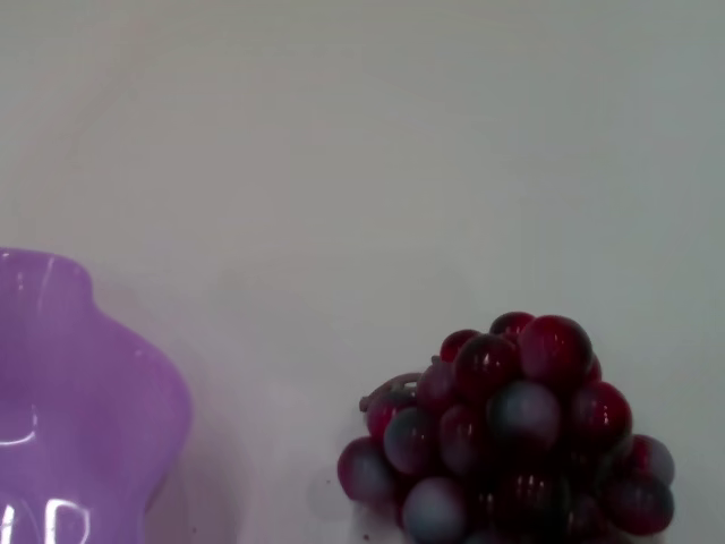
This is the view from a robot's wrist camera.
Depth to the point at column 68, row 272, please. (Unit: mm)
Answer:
255 millimeters
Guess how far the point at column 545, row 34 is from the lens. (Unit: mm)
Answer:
409 millimeters
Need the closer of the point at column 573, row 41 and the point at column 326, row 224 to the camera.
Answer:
the point at column 326, row 224
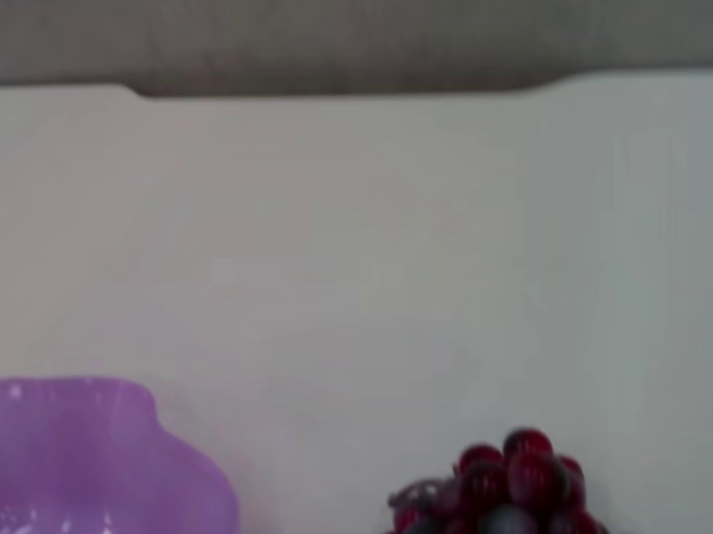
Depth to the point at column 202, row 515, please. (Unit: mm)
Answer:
278 millimeters
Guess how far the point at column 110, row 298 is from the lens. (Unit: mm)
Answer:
439 millimeters
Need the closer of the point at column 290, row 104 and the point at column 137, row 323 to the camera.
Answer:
the point at column 137, row 323
